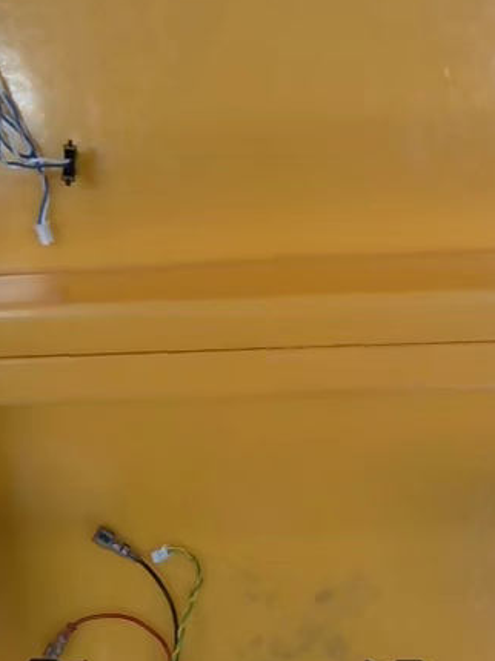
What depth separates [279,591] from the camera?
264 mm

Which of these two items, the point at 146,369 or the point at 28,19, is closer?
the point at 146,369

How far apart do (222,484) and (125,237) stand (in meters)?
0.11

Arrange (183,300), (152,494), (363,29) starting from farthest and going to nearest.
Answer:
(152,494) > (363,29) > (183,300)

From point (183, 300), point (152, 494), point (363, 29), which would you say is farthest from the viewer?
point (152, 494)

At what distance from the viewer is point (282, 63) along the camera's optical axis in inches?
8.72

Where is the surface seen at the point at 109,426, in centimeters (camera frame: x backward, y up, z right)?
(-25.1, -4.0, -5.8)

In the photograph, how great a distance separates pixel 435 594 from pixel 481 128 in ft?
0.63

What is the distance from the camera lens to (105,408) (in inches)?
9.82

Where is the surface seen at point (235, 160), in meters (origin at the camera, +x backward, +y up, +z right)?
(-0.228, 0.062, -0.004)

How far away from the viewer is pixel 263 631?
268mm

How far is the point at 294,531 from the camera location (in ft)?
0.84

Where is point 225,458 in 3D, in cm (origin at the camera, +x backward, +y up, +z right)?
(-25.2, -5.4, -0.9)

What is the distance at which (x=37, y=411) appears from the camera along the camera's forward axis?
0.25 meters

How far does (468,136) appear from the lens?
0.23 m

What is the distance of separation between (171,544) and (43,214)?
0.486 feet

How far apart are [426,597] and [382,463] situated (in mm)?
69

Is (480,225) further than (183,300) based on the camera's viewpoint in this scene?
Yes

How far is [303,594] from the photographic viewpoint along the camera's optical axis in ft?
0.86

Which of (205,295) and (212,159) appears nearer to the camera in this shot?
(205,295)

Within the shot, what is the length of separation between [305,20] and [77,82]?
0.08m

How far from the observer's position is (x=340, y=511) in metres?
0.26

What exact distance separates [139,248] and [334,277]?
0.08m
